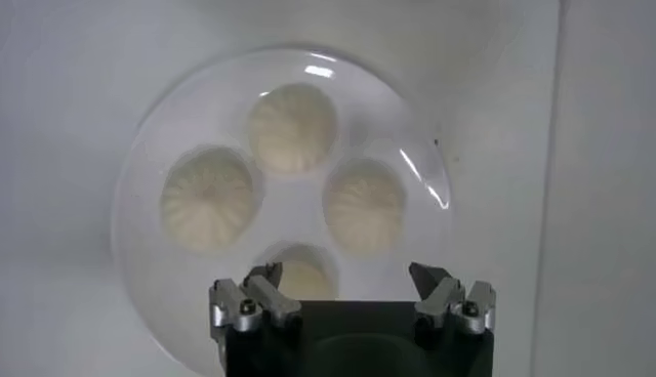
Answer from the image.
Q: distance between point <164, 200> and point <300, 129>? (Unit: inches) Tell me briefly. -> Best guess: 5.6 in.
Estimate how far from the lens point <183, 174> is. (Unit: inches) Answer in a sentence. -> It's 11.5 in away.
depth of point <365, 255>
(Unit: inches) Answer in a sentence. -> It's roughly 13.7 in from the lens.
